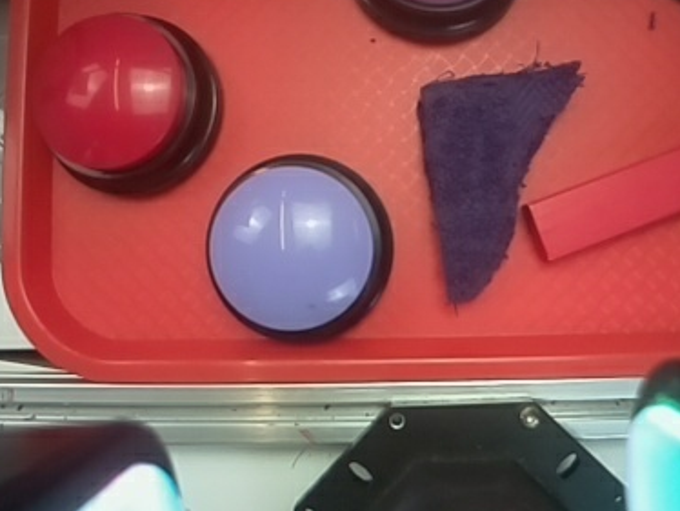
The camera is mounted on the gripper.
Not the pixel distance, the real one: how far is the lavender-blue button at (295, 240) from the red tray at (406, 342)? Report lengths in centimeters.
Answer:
Straight line: 7.4 centimeters.
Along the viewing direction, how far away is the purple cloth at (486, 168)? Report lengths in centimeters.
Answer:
Estimated at 27.6 centimeters.
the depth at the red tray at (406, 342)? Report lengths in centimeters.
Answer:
About 28.7 centimeters.
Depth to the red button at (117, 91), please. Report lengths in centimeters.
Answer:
Around 25.9 centimeters.
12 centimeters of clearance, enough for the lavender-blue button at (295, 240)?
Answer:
Yes.
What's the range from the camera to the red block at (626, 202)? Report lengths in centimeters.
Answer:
The camera is 28.1 centimeters from the red block at (626, 202).
